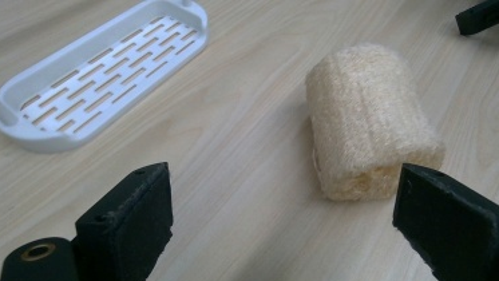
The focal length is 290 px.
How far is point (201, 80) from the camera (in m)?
0.221
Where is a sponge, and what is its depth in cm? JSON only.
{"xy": [372, 121], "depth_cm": 13.7}
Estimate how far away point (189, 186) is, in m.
0.176
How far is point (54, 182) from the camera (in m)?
0.171
